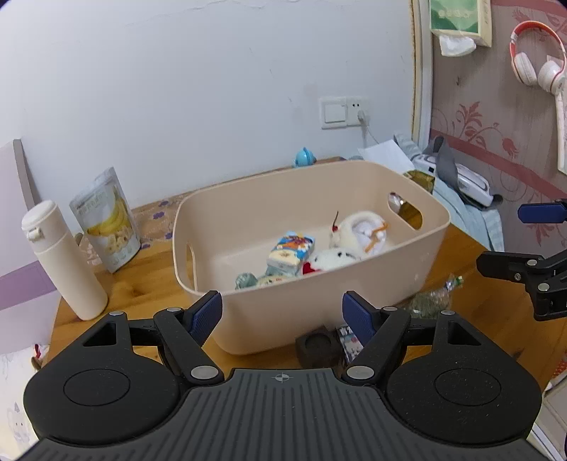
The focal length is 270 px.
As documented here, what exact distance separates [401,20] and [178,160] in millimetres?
812

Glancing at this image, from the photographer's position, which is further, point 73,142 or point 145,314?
point 73,142

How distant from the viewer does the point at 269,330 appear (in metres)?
0.23

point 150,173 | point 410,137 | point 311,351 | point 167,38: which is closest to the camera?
point 311,351

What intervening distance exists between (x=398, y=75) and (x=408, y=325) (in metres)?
0.88

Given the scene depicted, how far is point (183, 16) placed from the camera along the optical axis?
403 mm

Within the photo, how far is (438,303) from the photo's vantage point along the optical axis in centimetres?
25.4

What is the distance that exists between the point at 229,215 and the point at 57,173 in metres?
0.48

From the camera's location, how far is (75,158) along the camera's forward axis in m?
0.46

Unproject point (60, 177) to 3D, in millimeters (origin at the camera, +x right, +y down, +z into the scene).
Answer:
(-531, -131, 458)

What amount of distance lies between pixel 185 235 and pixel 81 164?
42.7cm

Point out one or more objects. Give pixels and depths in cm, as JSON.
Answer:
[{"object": "colourful carton", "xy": [292, 251], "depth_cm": 36.6}, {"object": "cream bottle", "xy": [60, 262], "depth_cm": 24.7}, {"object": "wooden table", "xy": [141, 280], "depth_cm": 37.3}, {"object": "beige bin", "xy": [248, 319], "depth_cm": 21.2}]

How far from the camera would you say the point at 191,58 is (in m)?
0.47

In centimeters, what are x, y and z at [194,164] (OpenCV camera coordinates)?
(-21.3, -16.5, 60.4)

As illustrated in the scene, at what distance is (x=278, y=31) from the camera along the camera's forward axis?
503 millimetres

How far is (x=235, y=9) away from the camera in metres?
0.44

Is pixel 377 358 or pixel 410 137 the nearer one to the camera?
pixel 377 358

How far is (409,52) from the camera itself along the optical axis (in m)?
0.66
